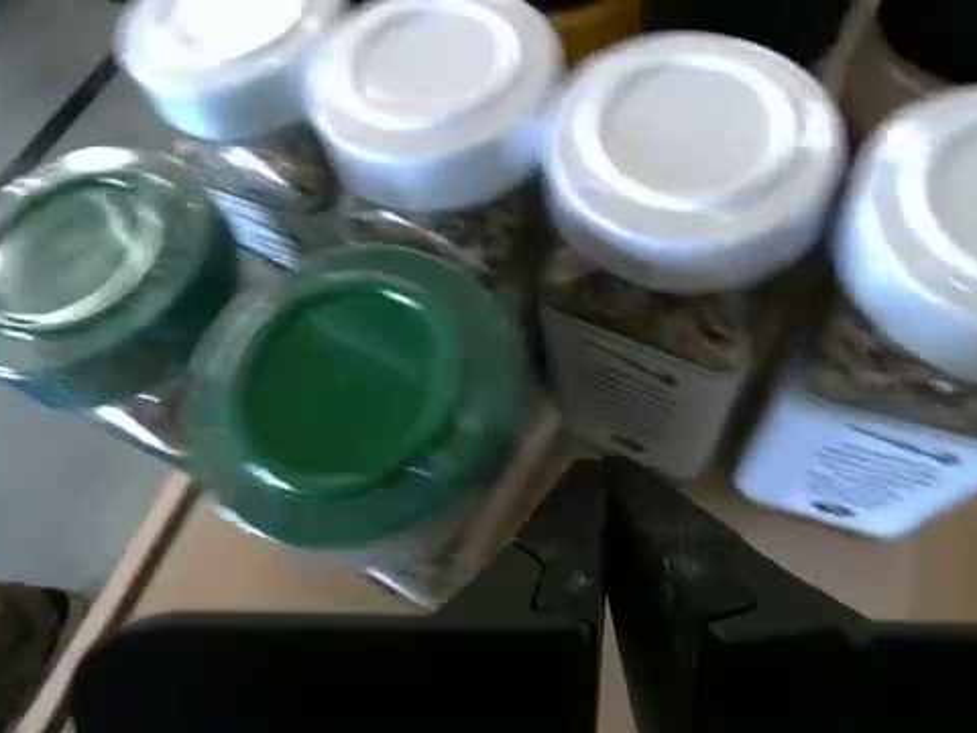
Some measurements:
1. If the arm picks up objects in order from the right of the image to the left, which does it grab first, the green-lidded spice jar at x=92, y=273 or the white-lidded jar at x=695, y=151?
The white-lidded jar.
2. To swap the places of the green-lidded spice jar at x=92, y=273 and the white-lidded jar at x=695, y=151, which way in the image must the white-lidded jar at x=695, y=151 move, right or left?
Left.
